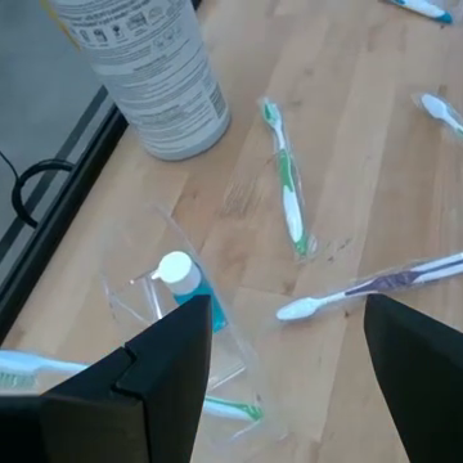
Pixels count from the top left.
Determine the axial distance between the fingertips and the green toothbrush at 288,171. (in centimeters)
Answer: 29.3
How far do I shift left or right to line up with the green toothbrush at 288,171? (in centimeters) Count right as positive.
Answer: 2.7
